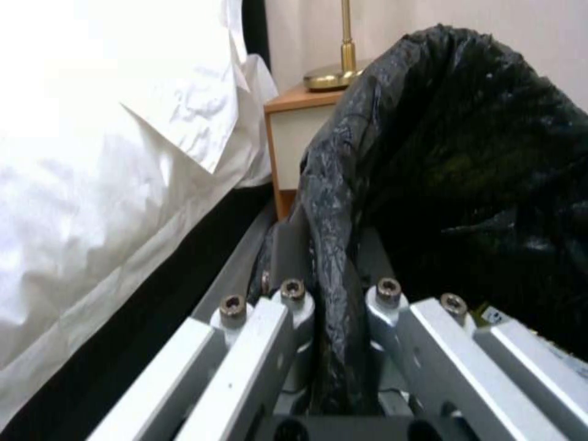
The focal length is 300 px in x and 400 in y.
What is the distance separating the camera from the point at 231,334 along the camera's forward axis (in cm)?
8.7

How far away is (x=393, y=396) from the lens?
0.092m

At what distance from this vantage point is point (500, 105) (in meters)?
0.162

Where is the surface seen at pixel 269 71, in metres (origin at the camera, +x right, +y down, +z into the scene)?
(-0.081, -0.378, 1.028)

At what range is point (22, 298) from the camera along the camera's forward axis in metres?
0.276

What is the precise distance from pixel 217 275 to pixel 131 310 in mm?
246

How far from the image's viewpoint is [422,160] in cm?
17.2

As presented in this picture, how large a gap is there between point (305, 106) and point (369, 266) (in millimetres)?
613

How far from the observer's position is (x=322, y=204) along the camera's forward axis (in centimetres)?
11.1

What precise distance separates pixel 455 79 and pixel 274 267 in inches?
4.84

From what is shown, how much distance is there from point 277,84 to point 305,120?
1.301 feet

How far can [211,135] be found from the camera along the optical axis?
471mm

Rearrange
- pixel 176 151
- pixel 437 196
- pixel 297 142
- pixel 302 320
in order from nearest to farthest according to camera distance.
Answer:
pixel 302 320 → pixel 437 196 → pixel 176 151 → pixel 297 142

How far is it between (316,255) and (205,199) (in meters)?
0.494

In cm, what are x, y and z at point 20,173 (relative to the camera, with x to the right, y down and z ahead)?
(-27.1, -3.4, 29.5)

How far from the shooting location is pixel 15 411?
285 millimetres

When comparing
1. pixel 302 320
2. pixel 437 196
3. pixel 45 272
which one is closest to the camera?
pixel 302 320

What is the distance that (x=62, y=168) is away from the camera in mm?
329

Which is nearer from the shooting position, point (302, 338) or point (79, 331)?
point (302, 338)

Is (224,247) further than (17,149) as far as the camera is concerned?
Yes

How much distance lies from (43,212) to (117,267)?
101mm

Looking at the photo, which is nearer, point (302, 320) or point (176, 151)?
point (302, 320)

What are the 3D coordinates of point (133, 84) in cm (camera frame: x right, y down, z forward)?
(-22.3, -14.1, 41.7)
